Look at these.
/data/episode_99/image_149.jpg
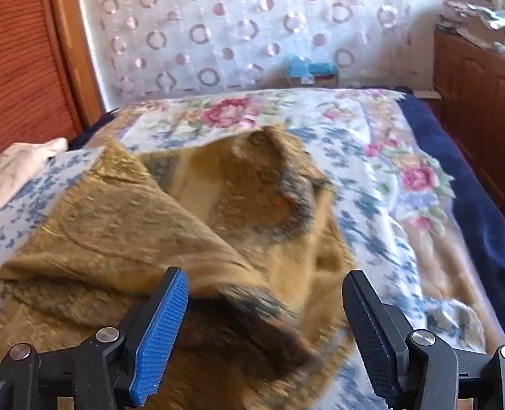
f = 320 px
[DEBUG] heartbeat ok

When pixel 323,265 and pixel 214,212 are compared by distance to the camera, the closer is pixel 323,265.
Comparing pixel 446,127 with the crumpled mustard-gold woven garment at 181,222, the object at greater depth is pixel 446,127.
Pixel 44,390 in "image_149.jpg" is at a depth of 2.1 inches.
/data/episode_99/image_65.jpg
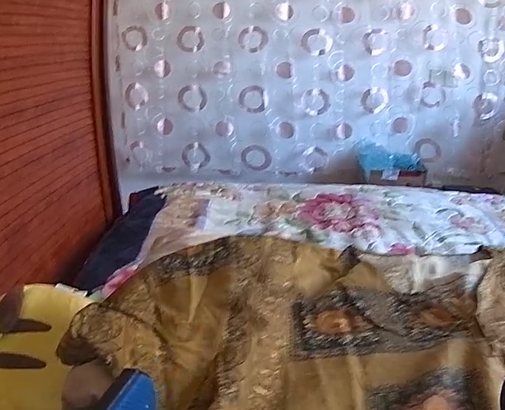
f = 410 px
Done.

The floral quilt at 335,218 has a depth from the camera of 50.3 inches.
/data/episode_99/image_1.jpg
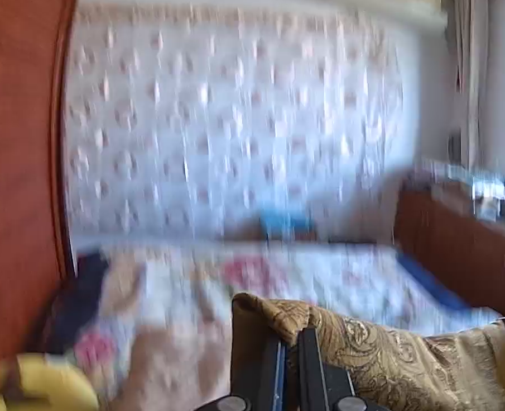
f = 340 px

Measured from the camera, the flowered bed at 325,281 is 52.7 inches away.
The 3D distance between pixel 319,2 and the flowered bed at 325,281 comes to 71.6 inches.
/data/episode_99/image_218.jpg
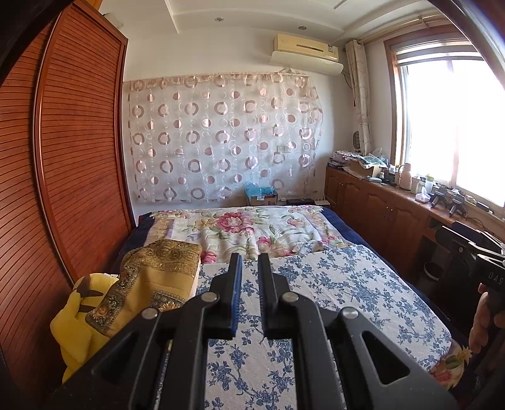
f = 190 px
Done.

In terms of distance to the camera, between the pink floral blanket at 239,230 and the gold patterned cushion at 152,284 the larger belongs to the pink floral blanket.
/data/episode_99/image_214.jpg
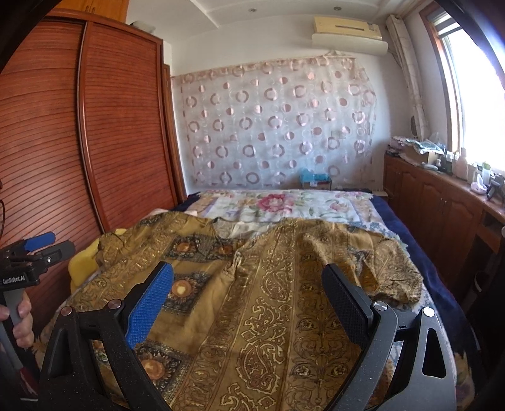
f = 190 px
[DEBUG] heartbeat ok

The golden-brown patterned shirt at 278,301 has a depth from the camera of 10.4 inches.
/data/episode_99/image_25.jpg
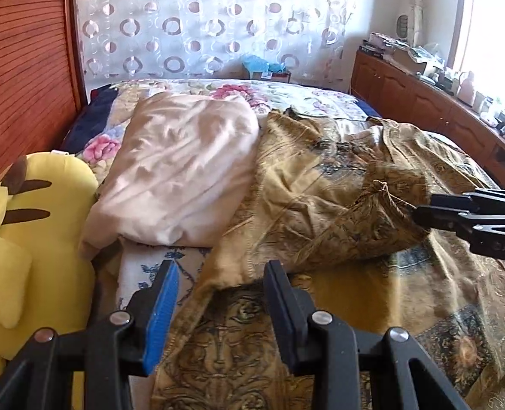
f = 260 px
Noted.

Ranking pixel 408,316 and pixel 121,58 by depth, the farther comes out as pixel 121,58.
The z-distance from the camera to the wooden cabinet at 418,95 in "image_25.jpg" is 56.7 inches.
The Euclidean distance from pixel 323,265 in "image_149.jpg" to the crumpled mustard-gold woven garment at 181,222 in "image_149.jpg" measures 4.6 inches.
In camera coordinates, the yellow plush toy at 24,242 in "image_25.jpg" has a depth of 10.5 inches.
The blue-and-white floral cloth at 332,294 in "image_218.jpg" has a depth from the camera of 15.6 inches.
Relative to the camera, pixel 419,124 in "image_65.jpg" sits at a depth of 82.0 inches.
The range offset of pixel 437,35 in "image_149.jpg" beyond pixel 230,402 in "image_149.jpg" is 57.0 inches.
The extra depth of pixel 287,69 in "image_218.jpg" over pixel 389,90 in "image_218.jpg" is 16.6 inches.
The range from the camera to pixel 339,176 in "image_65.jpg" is 87.7 inches.
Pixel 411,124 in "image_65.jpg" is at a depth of 82.3 inches.
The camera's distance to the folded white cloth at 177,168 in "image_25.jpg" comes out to 9.9 inches.
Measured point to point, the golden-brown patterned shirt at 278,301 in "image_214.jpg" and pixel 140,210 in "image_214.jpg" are 43.0 inches apart.
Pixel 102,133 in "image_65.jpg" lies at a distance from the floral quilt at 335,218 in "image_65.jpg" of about 31.7 inches.
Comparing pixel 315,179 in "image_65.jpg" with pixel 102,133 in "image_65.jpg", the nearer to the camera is pixel 102,133 in "image_65.jpg".
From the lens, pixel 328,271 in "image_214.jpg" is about 3.8 inches away.
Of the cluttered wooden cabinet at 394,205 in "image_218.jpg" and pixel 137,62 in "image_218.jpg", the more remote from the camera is pixel 137,62 in "image_218.jpg".
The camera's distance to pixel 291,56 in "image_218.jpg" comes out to 61.2 inches.
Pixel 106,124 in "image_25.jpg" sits 29.6 inches from the camera.
